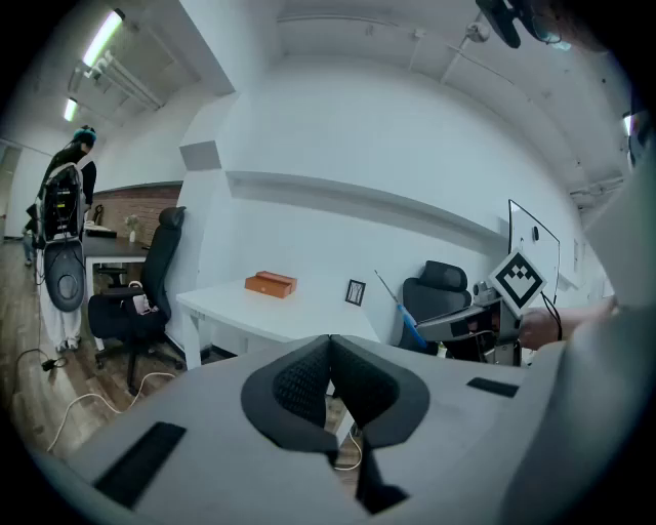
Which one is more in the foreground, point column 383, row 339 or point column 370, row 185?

point column 370, row 185

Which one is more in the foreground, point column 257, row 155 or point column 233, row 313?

point column 233, row 313

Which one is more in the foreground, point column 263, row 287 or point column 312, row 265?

point column 263, row 287

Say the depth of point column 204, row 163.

0.899 meters

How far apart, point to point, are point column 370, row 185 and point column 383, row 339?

1.105 meters

